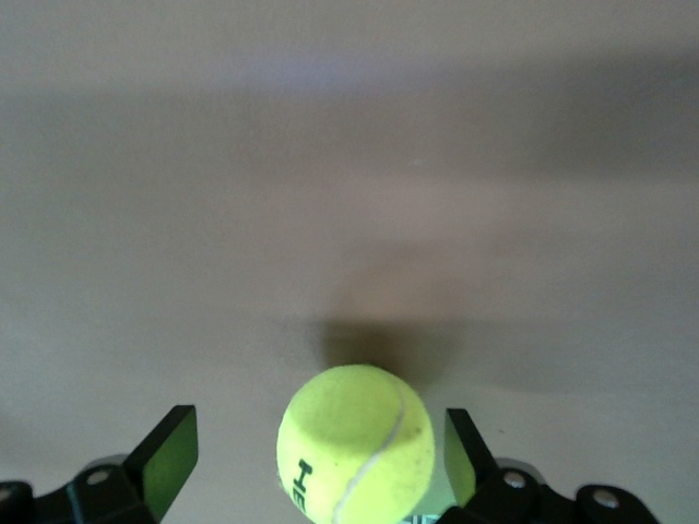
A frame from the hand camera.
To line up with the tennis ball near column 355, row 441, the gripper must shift right.
